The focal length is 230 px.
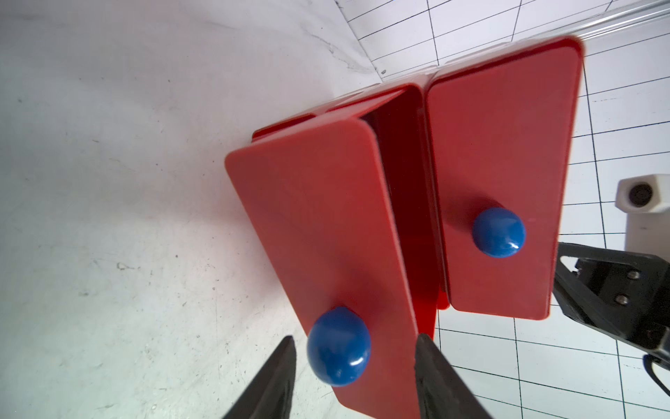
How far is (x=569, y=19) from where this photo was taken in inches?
18.83

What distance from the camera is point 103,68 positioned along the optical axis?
12.3cm

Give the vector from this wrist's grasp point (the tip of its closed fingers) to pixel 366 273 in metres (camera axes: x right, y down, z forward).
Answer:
(0.009, -0.025, 0.003)

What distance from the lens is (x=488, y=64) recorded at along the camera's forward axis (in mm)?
126

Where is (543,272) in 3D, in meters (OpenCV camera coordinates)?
(0.141, 0.042, 0.168)

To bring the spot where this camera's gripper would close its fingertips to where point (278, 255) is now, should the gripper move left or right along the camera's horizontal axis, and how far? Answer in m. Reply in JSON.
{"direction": "left", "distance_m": 0.032}

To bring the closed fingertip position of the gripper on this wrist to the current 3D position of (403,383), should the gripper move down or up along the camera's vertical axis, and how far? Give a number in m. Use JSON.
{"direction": "down", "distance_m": 0.035}

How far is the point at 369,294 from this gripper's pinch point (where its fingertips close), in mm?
20

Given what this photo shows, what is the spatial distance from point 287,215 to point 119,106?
0.117m

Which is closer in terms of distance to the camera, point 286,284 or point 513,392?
point 286,284

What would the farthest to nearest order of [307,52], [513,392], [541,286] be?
[513,392]
[307,52]
[541,286]

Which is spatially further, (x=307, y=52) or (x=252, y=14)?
(x=307, y=52)

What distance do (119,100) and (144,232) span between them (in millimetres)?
69

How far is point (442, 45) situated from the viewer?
53.8 centimetres

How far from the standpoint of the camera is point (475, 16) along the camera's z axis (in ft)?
1.537

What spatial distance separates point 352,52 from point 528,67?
1.270ft

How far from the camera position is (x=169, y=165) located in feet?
0.489

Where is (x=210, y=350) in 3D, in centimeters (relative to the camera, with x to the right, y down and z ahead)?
(-9.5, 9.3, 16.5)

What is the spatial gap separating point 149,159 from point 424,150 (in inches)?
6.80

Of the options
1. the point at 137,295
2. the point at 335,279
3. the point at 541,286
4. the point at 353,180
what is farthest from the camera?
the point at 541,286

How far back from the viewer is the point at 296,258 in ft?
0.361

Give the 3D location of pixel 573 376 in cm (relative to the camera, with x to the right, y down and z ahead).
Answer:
(46.9, 32.2, 48.3)

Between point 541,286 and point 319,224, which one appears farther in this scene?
point 541,286

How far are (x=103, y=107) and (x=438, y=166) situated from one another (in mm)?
193

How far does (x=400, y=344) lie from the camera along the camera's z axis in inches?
4.37

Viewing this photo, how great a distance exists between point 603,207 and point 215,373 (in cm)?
70.0

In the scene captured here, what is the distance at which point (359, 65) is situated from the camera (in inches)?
18.33
